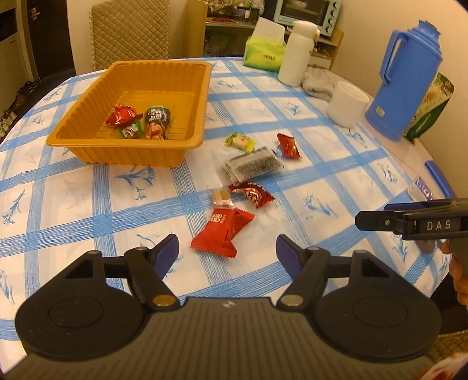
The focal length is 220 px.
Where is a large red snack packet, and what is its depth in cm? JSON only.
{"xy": [226, 222], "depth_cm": 22.4}
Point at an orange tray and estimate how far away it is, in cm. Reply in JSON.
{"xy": [177, 85], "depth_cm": 41.2}
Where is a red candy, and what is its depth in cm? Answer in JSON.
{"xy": [290, 150], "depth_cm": 33.4}
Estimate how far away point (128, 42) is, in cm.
87.0
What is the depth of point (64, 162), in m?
0.271
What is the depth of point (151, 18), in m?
0.827
